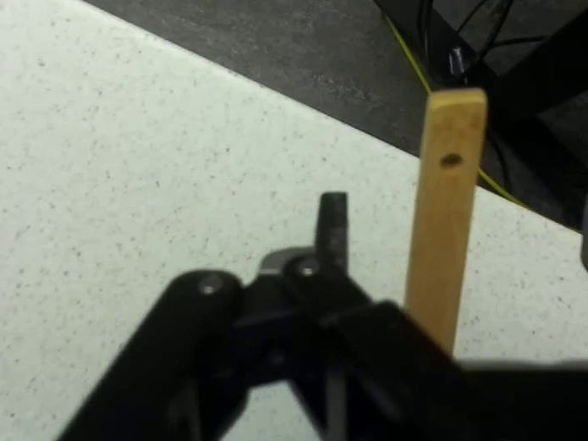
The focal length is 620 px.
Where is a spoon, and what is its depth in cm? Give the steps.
Location: (444, 222)
Opposite edges: (413, 215), (471, 222)
Apparent span = √((471 - 413)² + (222 - 215)²) = 58 px
Real span ≈ 1.3 cm
Depth = focal length × real span / apparent span = 620 × 1.3 / 58 = 13.9 cm
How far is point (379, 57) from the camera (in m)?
1.172
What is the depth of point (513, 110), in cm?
98.8
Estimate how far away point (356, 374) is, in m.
0.092
